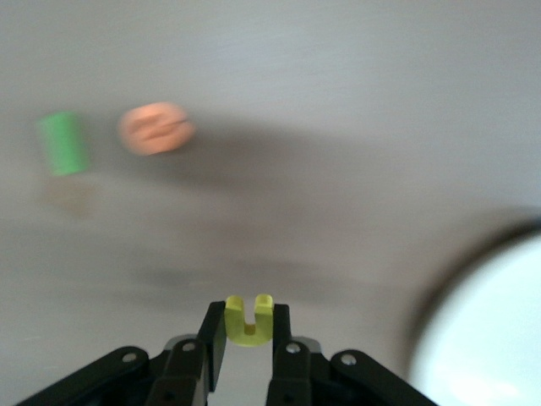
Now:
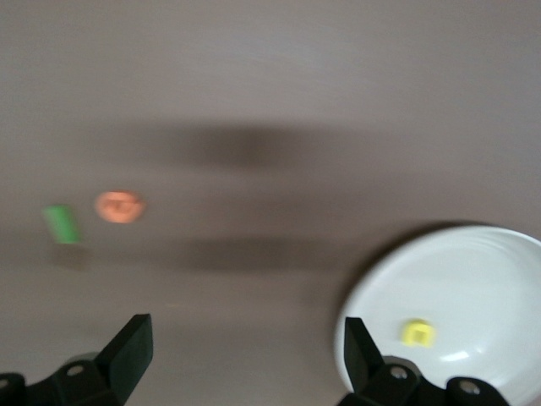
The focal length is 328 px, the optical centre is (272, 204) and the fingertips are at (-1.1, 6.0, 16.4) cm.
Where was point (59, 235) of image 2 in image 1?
[56, 161]
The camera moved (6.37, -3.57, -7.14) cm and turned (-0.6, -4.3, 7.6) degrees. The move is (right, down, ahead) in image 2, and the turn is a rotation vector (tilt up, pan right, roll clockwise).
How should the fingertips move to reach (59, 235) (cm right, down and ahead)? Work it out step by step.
Match in image 1: (56, 161)
Lens distortion: small
Without the rotation = (56, 161) rotated by (0.6, 4.3, -7.6) degrees = (86, 186)
Parallax in y = 186 - 235 = -49 px
Pixels from centre = 186 - 204 = -18 px
Depth = (focal length · move down - pixels from centre · move ahead) / parallax = (328 · (-3.57) - (-18) · (-7.14)) / (-49) = (-1170.96 - 128.52) / (-49) = -1299.48 / (-49) = 26.5 cm
Right of the camera ≈ -17.4 cm
Down from the camera ≈ 2.5 cm
Offset = (right, down, depth) - fingertips = (-17.4, 2.5, 26.5) - (-1.1, 6.0, 16.4) = (-16.3, -3.5, 10.1) cm
Between the fingers? no
